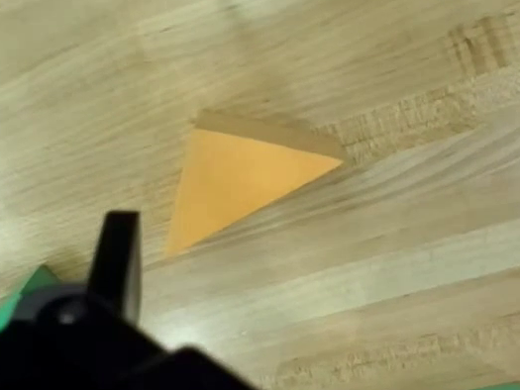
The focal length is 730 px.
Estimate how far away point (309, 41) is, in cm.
36.2
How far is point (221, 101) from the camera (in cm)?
37.7
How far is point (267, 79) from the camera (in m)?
0.37
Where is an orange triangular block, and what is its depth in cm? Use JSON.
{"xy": [247, 173], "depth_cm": 34.5}
